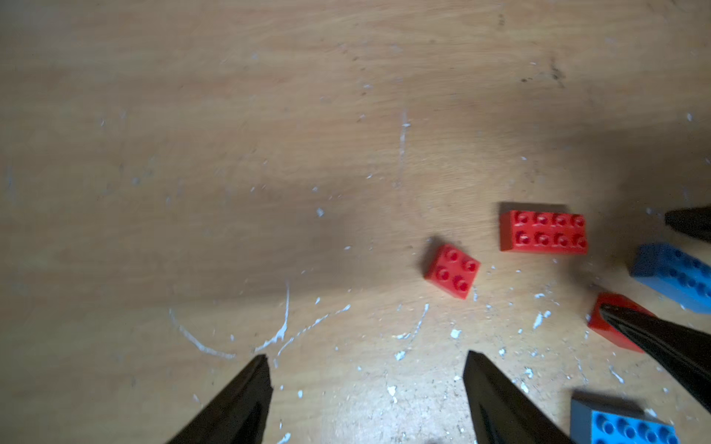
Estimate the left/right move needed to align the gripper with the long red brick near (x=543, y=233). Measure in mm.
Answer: right 150 mm
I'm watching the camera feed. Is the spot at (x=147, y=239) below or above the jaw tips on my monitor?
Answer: above
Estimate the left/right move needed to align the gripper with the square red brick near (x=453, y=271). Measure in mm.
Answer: right 72 mm
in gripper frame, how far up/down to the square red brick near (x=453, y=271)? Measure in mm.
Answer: down 33 mm
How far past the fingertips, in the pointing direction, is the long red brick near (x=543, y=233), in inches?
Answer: 4.7 in
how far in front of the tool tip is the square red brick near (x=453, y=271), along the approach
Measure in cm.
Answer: 9.9 cm
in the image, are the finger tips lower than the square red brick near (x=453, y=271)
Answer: yes
